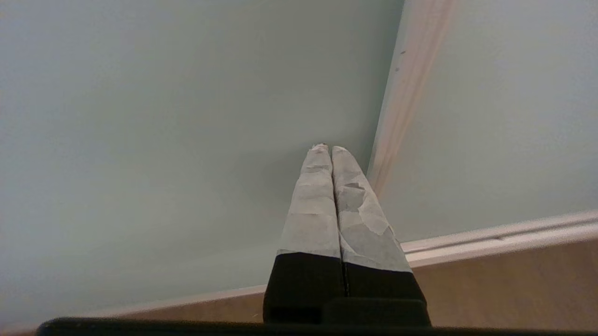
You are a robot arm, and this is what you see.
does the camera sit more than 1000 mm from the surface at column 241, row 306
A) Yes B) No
B) No
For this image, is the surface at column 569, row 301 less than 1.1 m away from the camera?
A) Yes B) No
A) Yes
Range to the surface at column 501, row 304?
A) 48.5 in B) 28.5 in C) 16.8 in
B) 28.5 in
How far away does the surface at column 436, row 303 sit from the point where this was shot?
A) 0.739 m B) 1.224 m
A) 0.739 m
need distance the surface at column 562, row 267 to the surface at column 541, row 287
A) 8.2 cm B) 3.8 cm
A) 8.2 cm
